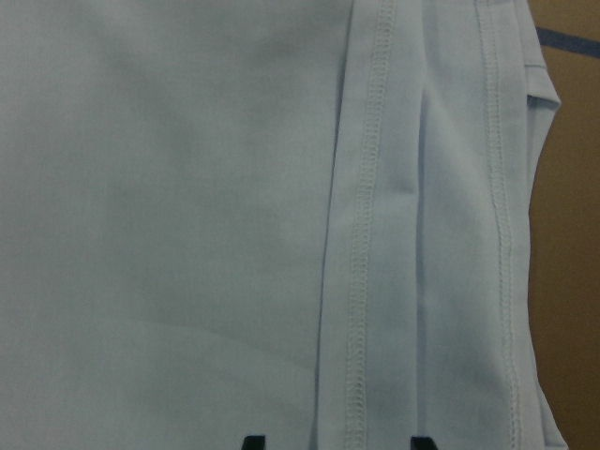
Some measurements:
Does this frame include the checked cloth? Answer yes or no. No
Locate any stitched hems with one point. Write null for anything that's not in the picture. 365,234
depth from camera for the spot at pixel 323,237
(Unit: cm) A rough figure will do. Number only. 20
